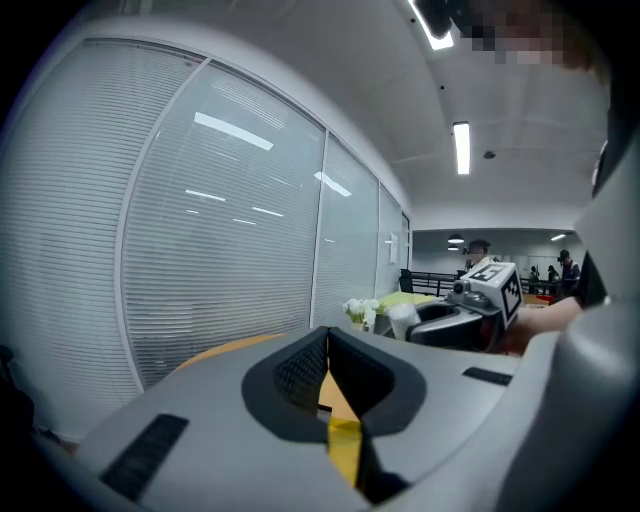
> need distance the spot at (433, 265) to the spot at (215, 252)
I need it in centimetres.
roughly 514.2 cm
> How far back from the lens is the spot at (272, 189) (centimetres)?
roughly 83.8 cm
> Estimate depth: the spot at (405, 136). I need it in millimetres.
roughly 2177 mm
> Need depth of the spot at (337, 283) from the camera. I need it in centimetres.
roughly 129.3 cm
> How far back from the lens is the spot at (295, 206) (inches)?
roughly 37.9 in
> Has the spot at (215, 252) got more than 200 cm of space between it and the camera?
nope
